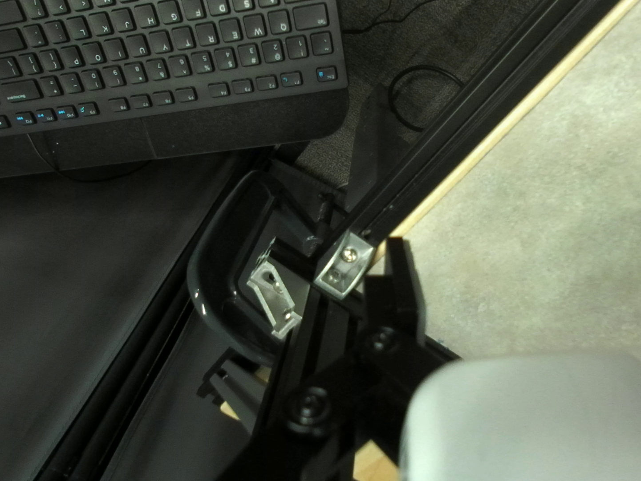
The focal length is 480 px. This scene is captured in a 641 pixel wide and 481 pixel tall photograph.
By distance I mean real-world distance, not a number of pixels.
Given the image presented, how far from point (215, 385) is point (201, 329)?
37.1 cm

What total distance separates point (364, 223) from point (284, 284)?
55 millimetres

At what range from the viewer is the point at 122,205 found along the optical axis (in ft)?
2.61

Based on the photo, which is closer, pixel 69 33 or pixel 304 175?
pixel 69 33

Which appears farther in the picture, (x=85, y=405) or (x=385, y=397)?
(x=85, y=405)

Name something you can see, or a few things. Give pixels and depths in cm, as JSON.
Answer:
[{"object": "black keyboard", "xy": [212, 124], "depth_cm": 41.7}]

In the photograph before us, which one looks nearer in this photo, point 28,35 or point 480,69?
point 480,69

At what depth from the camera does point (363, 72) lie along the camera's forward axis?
3.545 feet

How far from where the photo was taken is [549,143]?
218 millimetres

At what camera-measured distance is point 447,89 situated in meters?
1.04

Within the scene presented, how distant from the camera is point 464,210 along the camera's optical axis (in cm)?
24.3

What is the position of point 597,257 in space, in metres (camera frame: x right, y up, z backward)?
(0.148, -0.009, -0.247)

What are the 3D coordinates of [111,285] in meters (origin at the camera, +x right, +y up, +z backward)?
(-0.287, -0.062, -0.672)

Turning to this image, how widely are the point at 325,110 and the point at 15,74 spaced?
257 mm

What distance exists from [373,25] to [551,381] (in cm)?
106.4

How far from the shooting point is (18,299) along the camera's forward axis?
598 mm

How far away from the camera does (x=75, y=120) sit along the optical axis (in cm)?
41.8

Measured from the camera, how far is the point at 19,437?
0.49m
